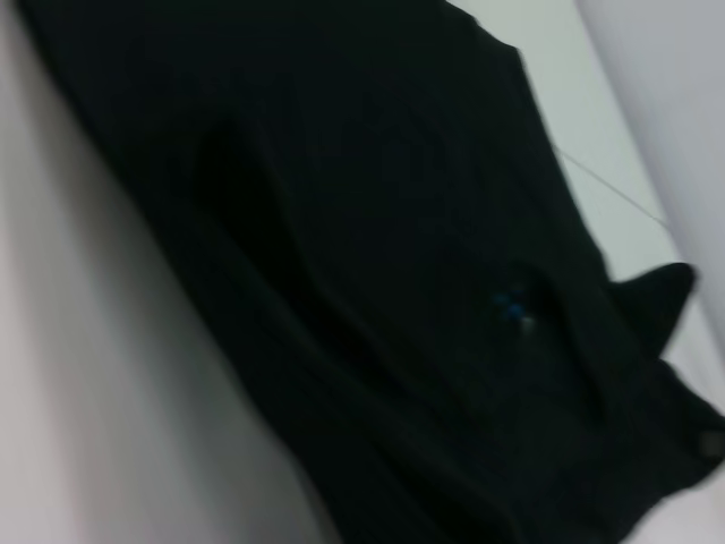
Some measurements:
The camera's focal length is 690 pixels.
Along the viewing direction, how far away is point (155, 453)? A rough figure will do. 8 in.
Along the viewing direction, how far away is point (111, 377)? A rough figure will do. 8 in.
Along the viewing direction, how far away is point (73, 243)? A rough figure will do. 8 in.
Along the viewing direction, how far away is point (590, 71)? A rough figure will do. 37 in.
